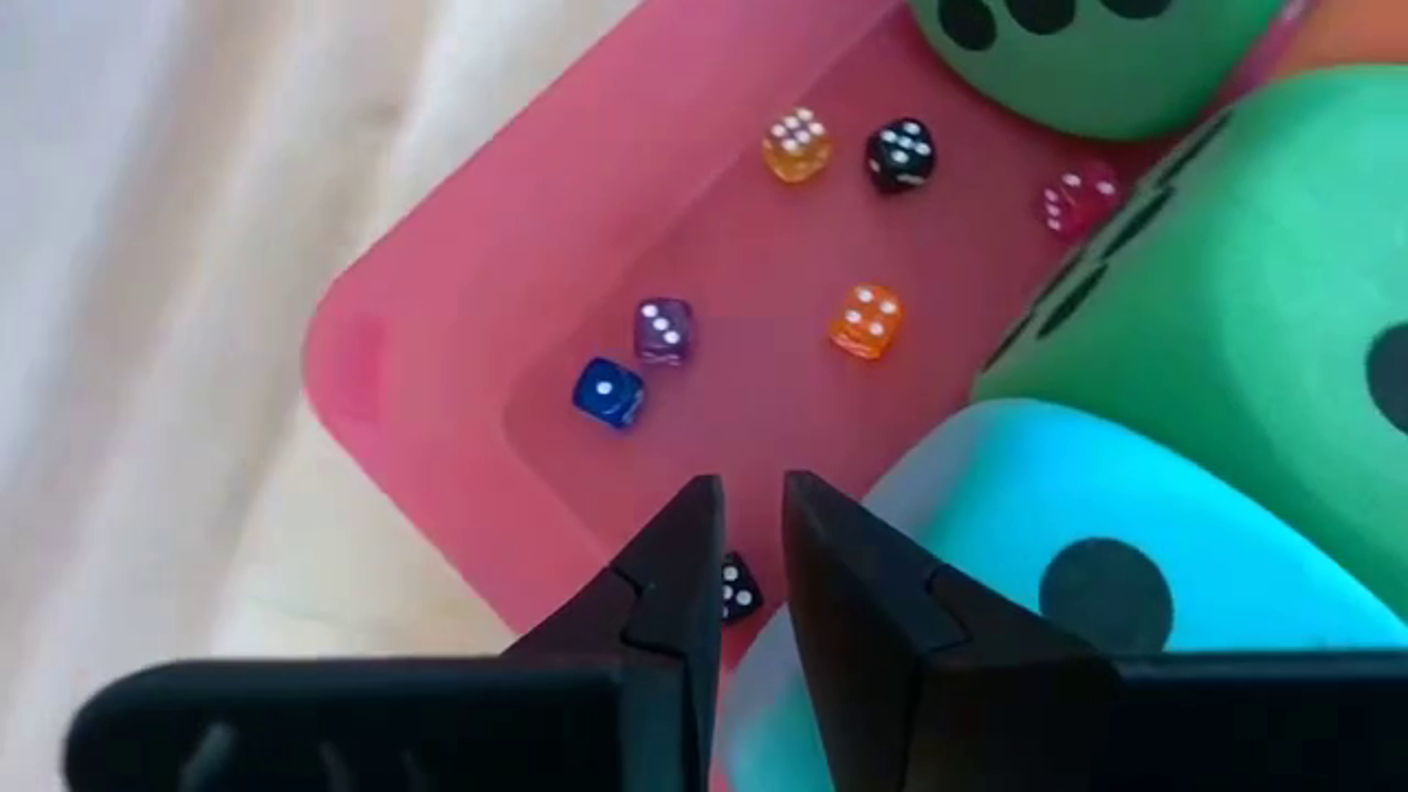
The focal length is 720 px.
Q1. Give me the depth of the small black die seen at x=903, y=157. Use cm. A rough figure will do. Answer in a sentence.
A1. From the lens, the small black die seen at x=903, y=157 is about 18 cm away.

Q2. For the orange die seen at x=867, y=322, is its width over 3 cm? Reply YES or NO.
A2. NO.

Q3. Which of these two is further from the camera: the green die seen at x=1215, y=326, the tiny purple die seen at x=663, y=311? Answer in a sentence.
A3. As for the green die seen at x=1215, y=326 and the tiny purple die seen at x=663, y=311, the farther away is the tiny purple die.

